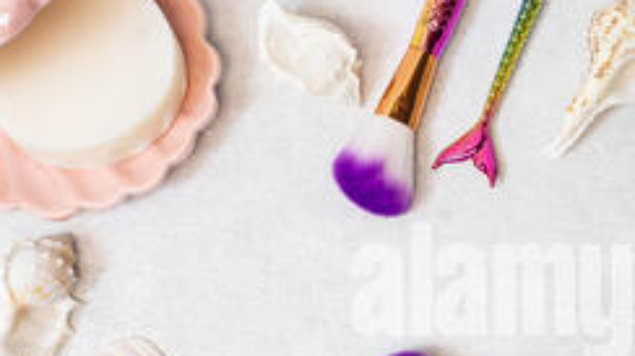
Q: Along the viewing direction, how far away is the white soap bar at <89, 76>?
A: Estimated at 454 mm.
Q: distance from the spot at pixel <560, 115> to the pink scalloped ceramic dish at <121, 178>?
A: It comes to 155 mm.
Q: Between the white soap bar at <89, 76> and the spot at pixel <89, 206>, how far is it?
A: approx 45 mm
Q: Checking: how far is the spot at pixel <3, 339> from my camera right now?
A: I'd say 472 mm.
Q: Estimate the real-world distance between the spot at pixel <3, 339> and the spot at pixel <74, 63>.
A: roughly 99 mm
